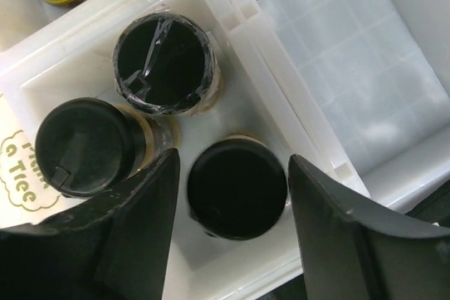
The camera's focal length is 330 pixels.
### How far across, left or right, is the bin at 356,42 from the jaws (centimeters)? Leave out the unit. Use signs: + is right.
8.8

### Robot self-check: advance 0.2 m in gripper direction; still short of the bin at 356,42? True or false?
False.

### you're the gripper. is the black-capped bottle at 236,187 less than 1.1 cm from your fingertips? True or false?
False.

